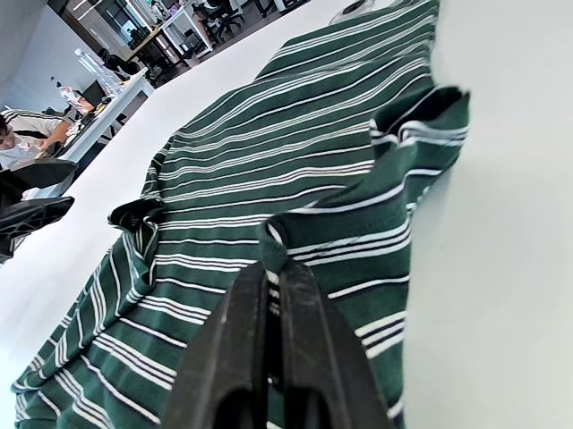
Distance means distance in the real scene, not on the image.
What's the spatial distance between pixel 318,207 and pixel 415,198? Answer: ~0.058 m
When you look at this picture and think about how far things are from the camera, which would you say is nearer, pixel 415,198 or pixel 318,207? Answer: pixel 318,207
How far does the camera sit from pixel 185,132? Answer: ~0.381 m
Please determine how far apart pixel 143,223 and pixel 29,410 are. Answer: ~0.178 m
Pixel 143,223 or pixel 57,287, which one's closer? Answer: pixel 143,223
Say whether pixel 366,50 is located less than 0.16 m from the camera that shot this. Answer: no
